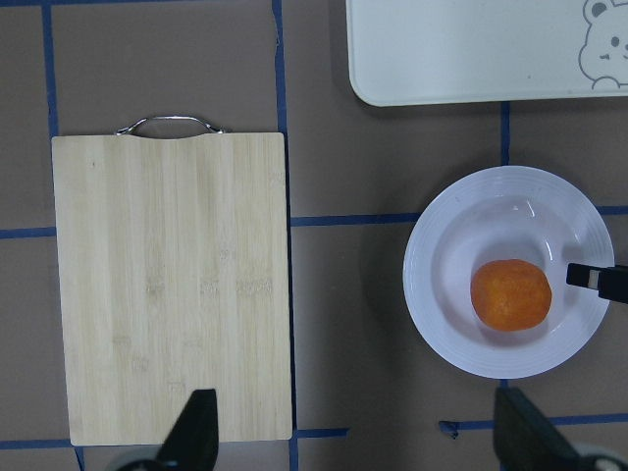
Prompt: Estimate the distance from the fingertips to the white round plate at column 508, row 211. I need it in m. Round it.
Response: 0.38

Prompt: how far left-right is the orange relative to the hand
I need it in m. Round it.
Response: 0.17 to the right

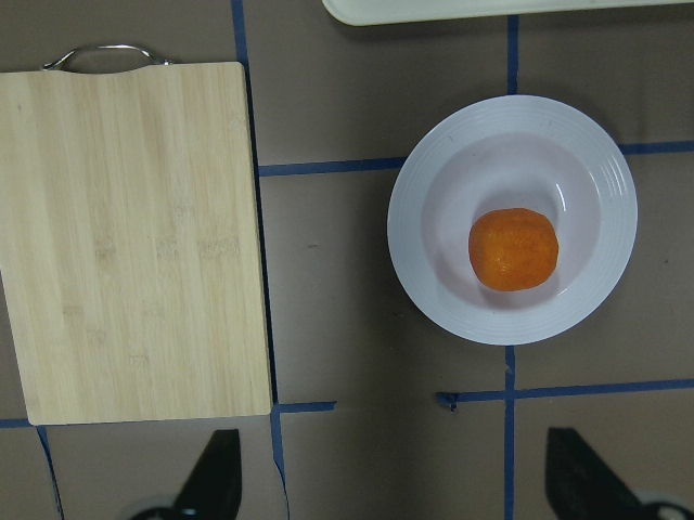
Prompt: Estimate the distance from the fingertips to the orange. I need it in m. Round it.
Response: 0.29

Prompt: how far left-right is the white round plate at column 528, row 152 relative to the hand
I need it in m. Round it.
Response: 0.15 to the right

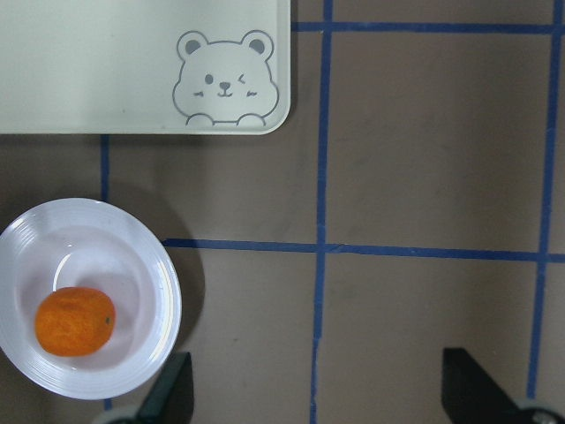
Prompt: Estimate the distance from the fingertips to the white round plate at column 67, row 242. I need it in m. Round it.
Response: 0.39

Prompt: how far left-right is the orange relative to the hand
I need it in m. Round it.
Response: 0.22 to the left

